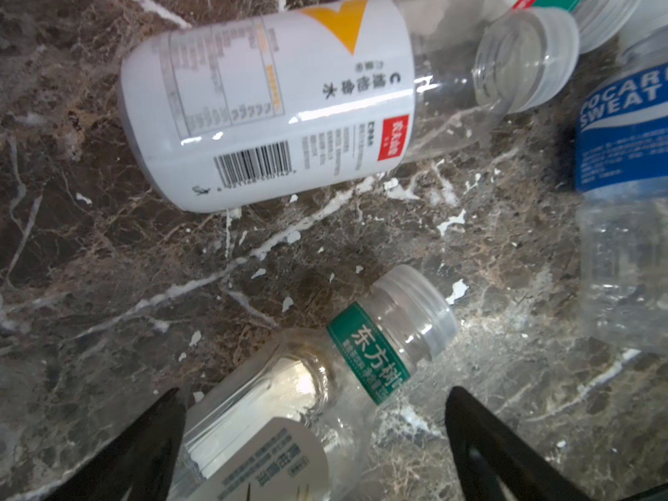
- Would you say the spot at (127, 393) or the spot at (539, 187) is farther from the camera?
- The spot at (539, 187).
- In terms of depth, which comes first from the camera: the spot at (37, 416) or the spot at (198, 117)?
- The spot at (198, 117).
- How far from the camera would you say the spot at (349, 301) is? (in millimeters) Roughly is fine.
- Approximately 166 millimeters.
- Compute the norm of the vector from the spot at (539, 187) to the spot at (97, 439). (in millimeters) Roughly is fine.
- Approximately 289 millimeters.
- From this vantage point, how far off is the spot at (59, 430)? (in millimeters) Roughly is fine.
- Approximately 147 millimeters.
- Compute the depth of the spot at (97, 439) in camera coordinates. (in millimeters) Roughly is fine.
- Approximately 149 millimeters.
